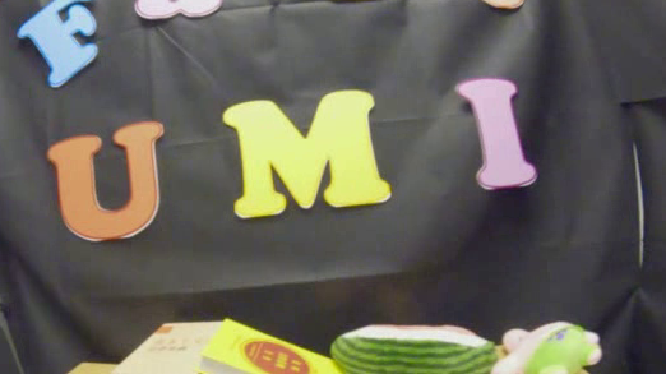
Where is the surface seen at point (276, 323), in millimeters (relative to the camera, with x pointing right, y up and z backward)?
(-126, -361, -915)

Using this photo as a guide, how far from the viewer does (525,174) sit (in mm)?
942

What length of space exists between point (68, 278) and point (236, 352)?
62.8 cm

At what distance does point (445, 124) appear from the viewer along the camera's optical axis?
0.94 m

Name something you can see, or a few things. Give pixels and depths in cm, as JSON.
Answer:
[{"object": "watermelon-shaped cushion", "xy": [414, 360], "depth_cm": 60.1}, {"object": "yellow book", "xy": [280, 368], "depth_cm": 60.1}]

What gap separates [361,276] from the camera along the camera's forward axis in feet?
3.04

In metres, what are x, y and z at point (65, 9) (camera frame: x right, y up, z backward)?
(-0.724, 0.659, -0.955)

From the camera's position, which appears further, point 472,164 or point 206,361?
point 472,164

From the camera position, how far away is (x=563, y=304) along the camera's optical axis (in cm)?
94.5

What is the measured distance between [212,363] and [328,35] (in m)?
0.84

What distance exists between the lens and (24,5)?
938mm

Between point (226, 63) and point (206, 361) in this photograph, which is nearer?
point (206, 361)

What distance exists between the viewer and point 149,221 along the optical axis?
36.31 inches

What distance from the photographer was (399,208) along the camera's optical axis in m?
0.94

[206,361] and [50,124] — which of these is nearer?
[206,361]

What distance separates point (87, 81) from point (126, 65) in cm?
12.4

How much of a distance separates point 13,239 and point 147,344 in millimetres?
596

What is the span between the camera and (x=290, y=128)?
935 millimetres
